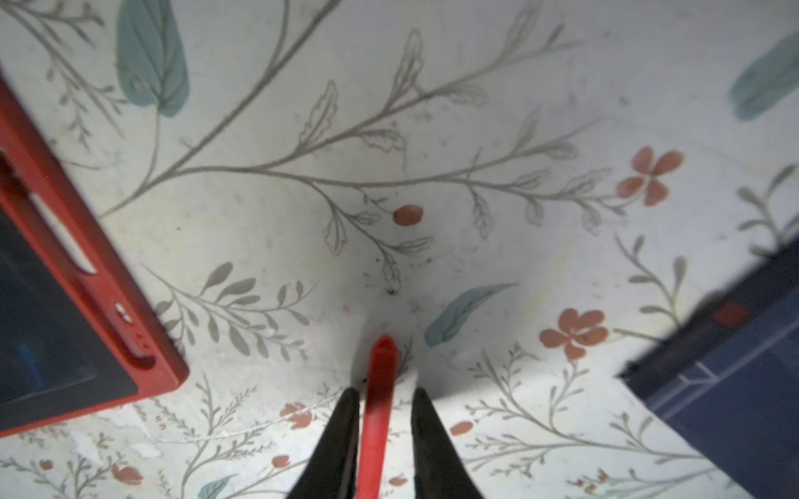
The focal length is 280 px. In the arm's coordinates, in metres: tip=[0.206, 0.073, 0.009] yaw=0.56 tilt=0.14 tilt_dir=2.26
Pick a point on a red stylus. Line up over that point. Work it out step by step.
Red stylus: at (384, 357)
Spot straight below the gripper: (388, 404)
Gap right in the image ≈ -0.002 m
Gap up in the image ≈ 0.018 m
Image right, in the arm's axes = (cos(yaw), sin(yaw)) = (cos(0.56), sin(0.56)) = (0.847, 0.531)
Image up, in the arm's axes = (-sin(yaw), cos(yaw)) = (-0.531, 0.847)
Move = gap right · image right + gap up · image up = -0.002 · (0.847, 0.531) + 0.018 · (-0.531, 0.847) = (-0.011, 0.014) m
Goal = tip + move = (0.206, 0.073) + (-0.011, 0.014) = (0.195, 0.087) m
Length of the move = √((-0.011)² + 0.014²) = 0.018 m
Lined up before the move (within 0.02 m)? 0.018 < 0.02, so yes
